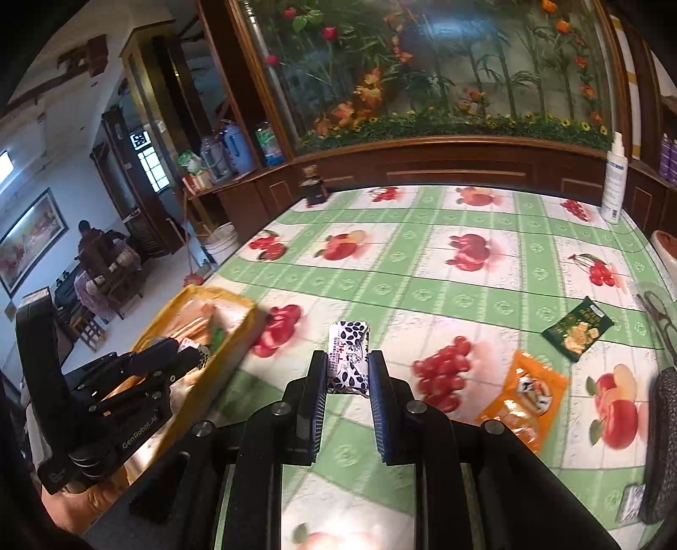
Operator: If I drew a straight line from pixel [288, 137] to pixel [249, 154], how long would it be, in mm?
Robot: My estimate is 311mm.
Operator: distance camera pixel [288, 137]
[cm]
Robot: It's 126.0cm away.
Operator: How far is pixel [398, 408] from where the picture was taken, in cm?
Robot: Roughly 8.0cm.
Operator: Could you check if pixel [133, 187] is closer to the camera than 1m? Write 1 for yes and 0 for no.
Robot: 0
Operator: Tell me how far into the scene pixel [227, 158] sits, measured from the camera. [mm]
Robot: It's roughly 1431mm from the lens.
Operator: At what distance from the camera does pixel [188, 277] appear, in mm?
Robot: That's 2126mm.
